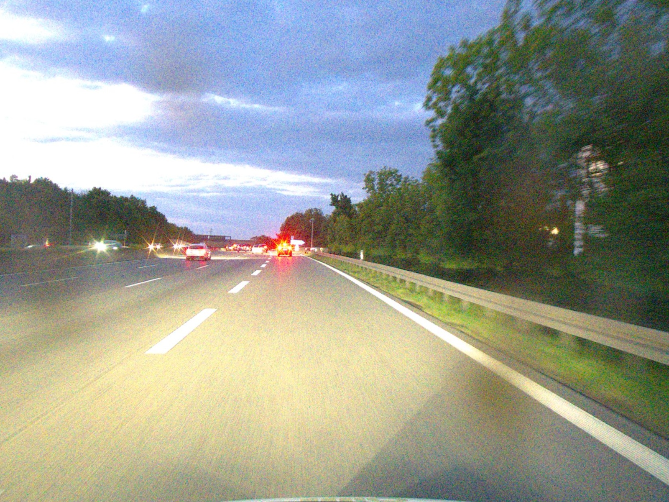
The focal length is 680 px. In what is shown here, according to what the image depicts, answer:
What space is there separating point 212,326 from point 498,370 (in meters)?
5.98

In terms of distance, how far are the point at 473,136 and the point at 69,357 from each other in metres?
18.2

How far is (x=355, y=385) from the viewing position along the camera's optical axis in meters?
7.45

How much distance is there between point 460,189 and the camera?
82.7 ft

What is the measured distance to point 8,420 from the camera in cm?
583

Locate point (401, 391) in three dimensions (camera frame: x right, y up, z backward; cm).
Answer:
(71, -143, -720)

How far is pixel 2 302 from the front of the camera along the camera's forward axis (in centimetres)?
1714

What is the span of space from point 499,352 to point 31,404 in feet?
20.8

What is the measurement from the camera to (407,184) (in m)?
56.0

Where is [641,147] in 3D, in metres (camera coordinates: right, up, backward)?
(6.64, 2.13, -14.79)

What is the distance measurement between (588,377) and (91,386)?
5761mm

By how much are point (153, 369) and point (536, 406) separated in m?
4.50

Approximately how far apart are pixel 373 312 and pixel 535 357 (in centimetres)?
650

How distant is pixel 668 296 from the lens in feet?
39.2

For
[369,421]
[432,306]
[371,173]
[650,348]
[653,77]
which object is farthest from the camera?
[371,173]

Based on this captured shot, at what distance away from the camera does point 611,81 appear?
14.2 m

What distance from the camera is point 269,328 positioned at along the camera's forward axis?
12.4 meters

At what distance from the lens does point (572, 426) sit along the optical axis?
588 cm

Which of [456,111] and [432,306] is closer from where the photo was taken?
[432,306]

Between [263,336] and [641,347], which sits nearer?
[641,347]

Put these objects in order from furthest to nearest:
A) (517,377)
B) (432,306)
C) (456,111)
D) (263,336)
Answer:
(456,111) > (432,306) > (263,336) > (517,377)

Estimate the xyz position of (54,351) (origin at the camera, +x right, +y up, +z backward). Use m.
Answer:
(-3.98, -1.36, -9.52)
